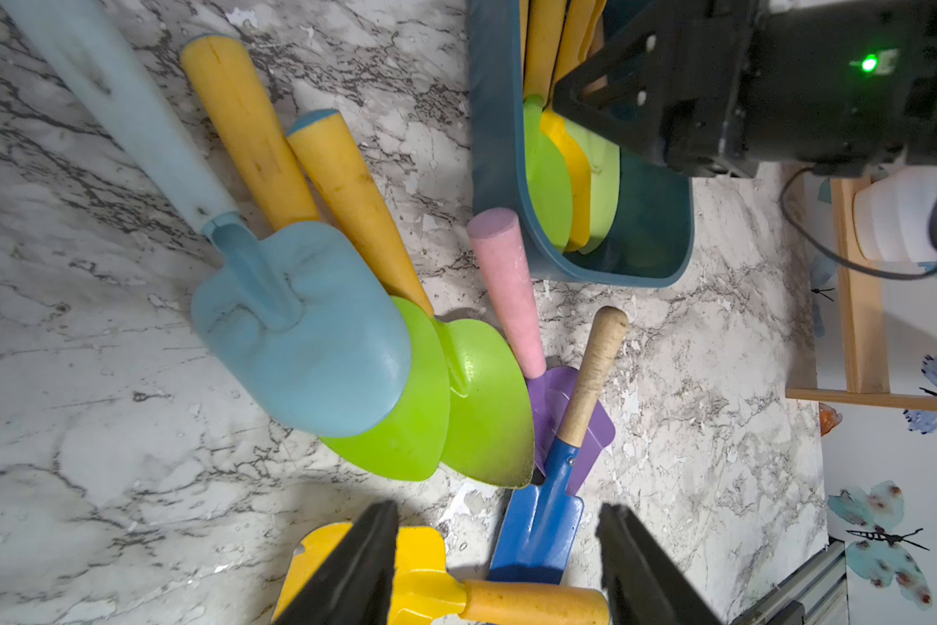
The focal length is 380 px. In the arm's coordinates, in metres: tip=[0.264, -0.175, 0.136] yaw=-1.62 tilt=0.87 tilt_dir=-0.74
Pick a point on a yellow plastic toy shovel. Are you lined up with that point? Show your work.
Yellow plastic toy shovel: at (543, 608)
Going straight down, the gripper lands at: (353, 447)
Error right in the picture ≈ 0.109 m
Error up in the picture ≈ -0.094 m
Picture right, in the arm's axes = (cos(yaw), sin(yaw)) = (cos(-1.62), sin(-1.62)) = (-0.049, -0.999)
Picture up, in the arm's axes = (-sin(yaw), cos(yaw)) = (0.999, -0.049)
Move = error right × picture right + error up × picture up = 0.109 × (-0.049, -0.999) + (-0.094) × (0.999, -0.049) = (-0.099, -0.104) m
New position = tip + move = (0.264, -0.175) + (-0.099, -0.104) = (0.165, -0.279) m
Length of the move = √((-0.099)² + (-0.104)²) = 0.144 m
Lined up (within 0.02 m)? 0.144 ≥ 0.02, so no
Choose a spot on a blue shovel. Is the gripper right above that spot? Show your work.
Blue shovel: at (295, 316)
Going straight down, the gripper lands at: (353, 447)
Error right in the picture ≈ -0.034 m
Error up in the picture ≈ 0.055 m
Picture right, in the arm's axes = (cos(yaw), sin(yaw)) = (cos(-1.62), sin(-1.62)) = (-0.049, -0.999)
Picture up, in the arm's axes = (-sin(yaw), cos(yaw)) = (0.999, -0.049)
Move = error right × picture right + error up × picture up = -0.034 × (-0.049, -0.999) + 0.055 × (0.999, -0.049) = (0.057, 0.031) m
New position = tip + move = (0.264, -0.175) + (0.057, 0.031) = (0.321, -0.144) m
Length of the move = √(0.057² + 0.031²) = 0.065 m
Lined up (within 0.02 m)? 0.065 ≥ 0.02, so no
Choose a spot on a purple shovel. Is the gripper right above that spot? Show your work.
Purple shovel: at (493, 228)
Going straight down, the gripper lands at: (353, 447)
Error right in the picture ≈ 0.041 m
Error up in the picture ≈ 0.097 m
Picture right, in the arm's axes = (cos(yaw), sin(yaw)) = (cos(-1.62), sin(-1.62)) = (-0.049, -0.999)
Picture up, in the arm's axes = (-sin(yaw), cos(yaw)) = (0.999, -0.049)
Move = error right × picture right + error up × picture up = 0.041 × (-0.049, -0.999) + 0.097 × (0.999, -0.049) = (0.095, -0.046) m
New position = tip + move = (0.264, -0.175) + (0.095, -0.046) = (0.359, -0.221) m
Length of the move = √(0.095² + (-0.046)²) = 0.106 m
Lined up (within 0.02 m)? 0.106 ≥ 0.02, so no
